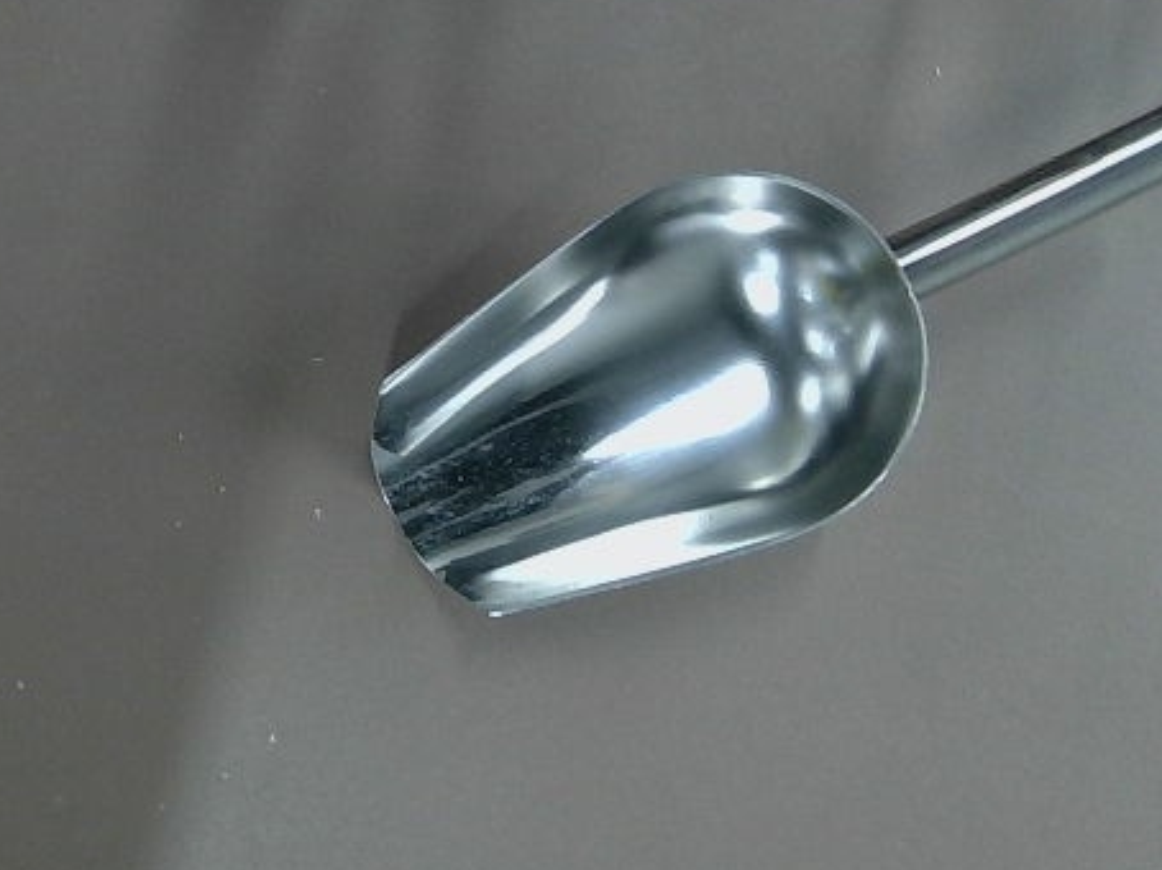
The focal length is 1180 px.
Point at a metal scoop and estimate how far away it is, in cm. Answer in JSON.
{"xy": [659, 395], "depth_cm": 32.3}
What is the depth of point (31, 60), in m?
0.34
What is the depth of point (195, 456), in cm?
33.3
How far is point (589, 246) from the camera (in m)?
0.32
